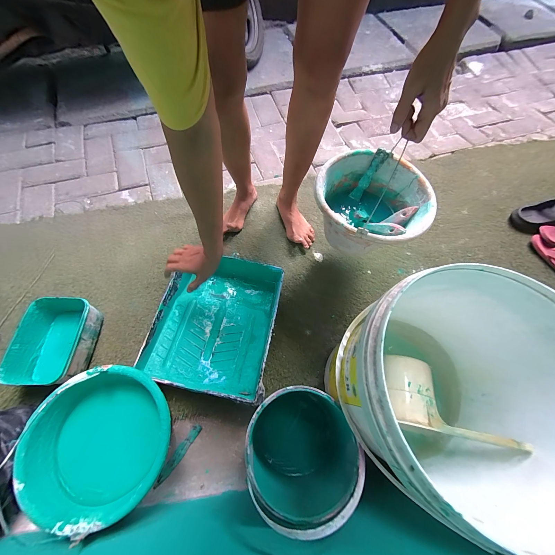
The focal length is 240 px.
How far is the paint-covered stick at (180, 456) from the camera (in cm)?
53.9
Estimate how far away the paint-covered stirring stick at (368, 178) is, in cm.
59.5
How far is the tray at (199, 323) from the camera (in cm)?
63.9
